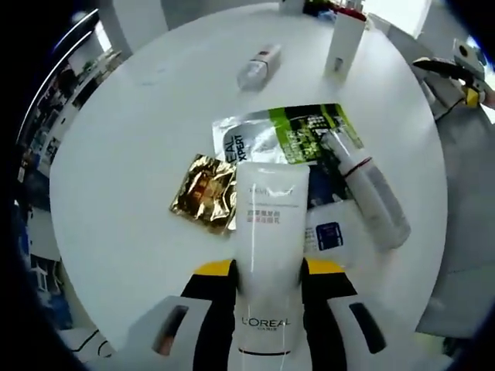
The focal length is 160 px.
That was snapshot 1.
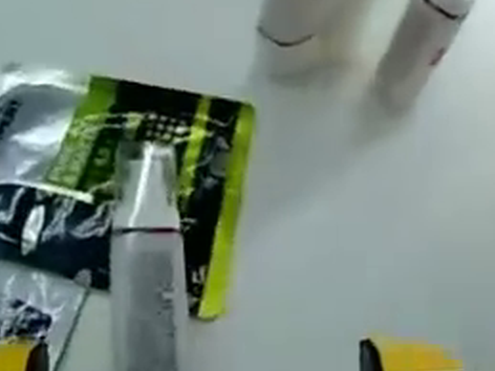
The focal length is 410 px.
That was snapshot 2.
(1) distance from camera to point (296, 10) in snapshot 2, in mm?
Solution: It's 193 mm away.
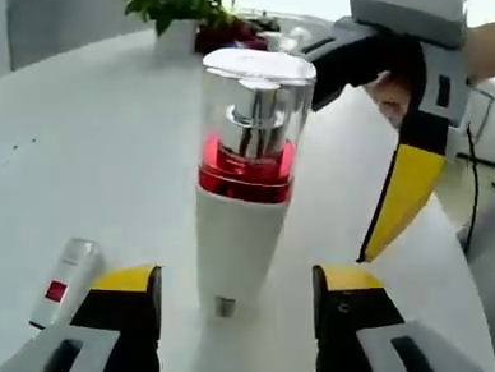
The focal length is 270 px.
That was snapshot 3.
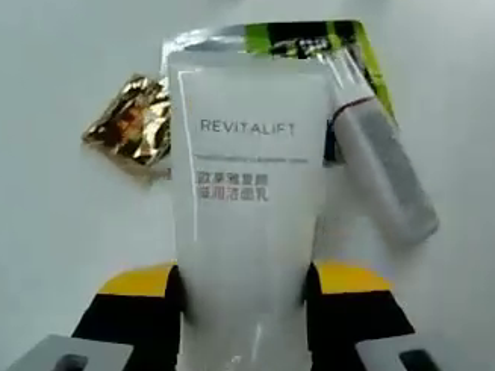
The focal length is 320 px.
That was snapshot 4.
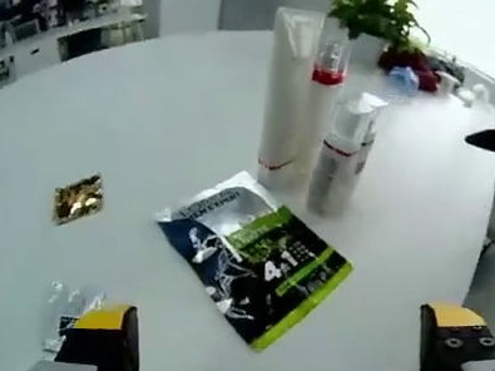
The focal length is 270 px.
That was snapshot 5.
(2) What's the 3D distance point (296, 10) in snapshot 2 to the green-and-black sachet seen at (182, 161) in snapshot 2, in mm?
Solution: It comes to 98 mm.
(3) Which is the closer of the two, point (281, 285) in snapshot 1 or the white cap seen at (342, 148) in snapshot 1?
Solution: Point (281, 285) in snapshot 1 is in front.
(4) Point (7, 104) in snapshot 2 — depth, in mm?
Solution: About 199 mm from the camera.
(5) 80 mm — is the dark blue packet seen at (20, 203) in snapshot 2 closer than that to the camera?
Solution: No
